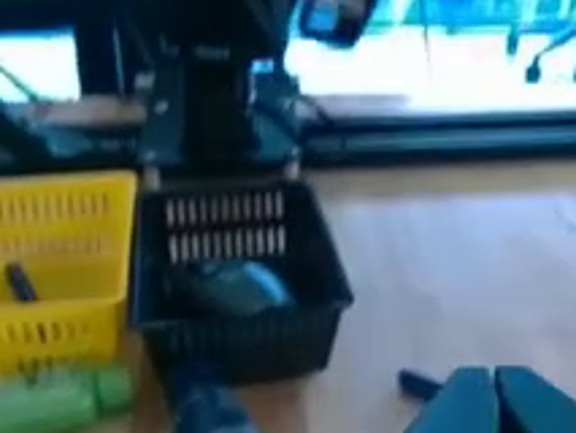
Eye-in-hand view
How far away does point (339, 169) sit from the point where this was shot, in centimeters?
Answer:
71.9 cm.
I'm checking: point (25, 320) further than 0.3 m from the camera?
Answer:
yes
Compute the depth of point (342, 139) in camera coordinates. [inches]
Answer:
Depth: 29.2 in.
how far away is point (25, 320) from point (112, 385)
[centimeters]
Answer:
Somewhere around 5.3 cm.
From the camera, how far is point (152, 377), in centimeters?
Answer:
Approximately 48.6 cm.
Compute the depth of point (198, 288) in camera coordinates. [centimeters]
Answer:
50.0 cm.
